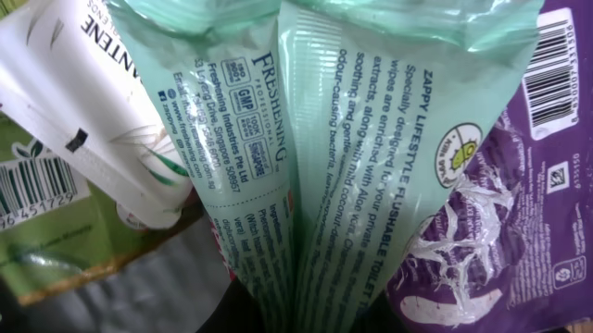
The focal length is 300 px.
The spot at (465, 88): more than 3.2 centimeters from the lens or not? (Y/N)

Y

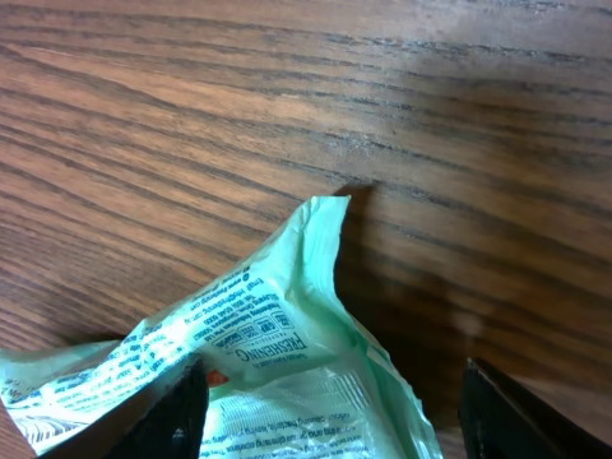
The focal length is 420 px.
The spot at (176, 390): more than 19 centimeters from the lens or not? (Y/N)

N

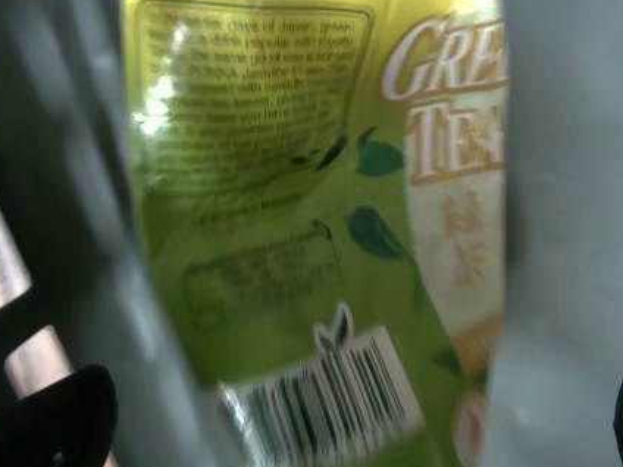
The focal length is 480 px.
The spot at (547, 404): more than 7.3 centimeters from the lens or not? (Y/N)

Y

